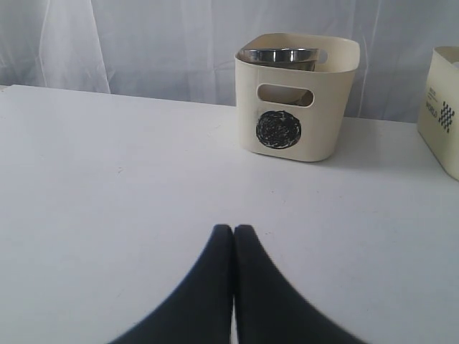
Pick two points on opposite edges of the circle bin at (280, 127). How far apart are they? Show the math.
True size ≈ 17.9 cm
Opposite edges: (236, 91), (346, 101)
Size in the image = √((346 - 236)² + (101 - 91)²) = 110 px
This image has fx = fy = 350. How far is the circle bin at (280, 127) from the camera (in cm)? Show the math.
Distance = focal length · true size / size in the image = 350 · 17.9 / 110 = 57.0 cm
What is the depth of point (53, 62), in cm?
93.5
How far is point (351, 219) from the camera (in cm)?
46.0
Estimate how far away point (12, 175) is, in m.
0.528
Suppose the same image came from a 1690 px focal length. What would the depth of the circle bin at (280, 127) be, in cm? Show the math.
Distance = focal length · true size / size in the image = 1690 · 17.9 / 110 = 275.0 cm
